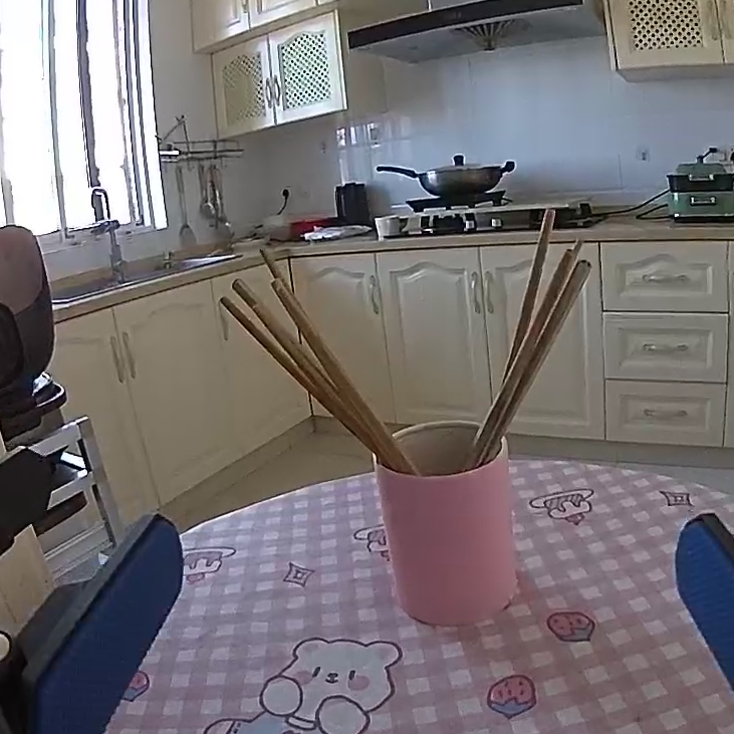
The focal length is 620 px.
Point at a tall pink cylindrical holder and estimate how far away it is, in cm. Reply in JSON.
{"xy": [449, 517], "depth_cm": 33.5}
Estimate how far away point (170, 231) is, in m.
2.49
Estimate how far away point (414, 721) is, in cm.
27.9
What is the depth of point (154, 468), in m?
1.77
